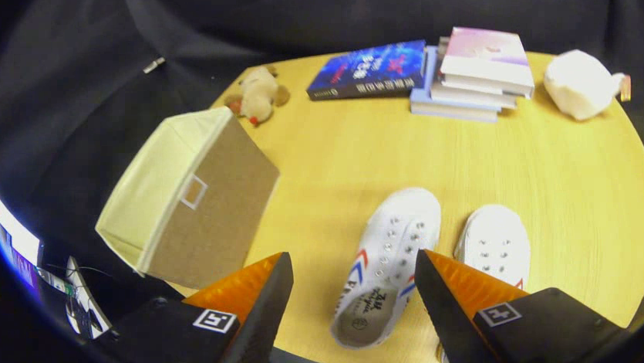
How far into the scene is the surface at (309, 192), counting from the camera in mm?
423
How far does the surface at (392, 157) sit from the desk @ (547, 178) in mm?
260
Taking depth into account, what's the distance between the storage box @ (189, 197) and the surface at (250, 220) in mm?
134
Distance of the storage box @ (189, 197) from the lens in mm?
284
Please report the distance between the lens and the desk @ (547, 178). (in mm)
264
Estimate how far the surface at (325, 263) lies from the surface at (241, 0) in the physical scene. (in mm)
941
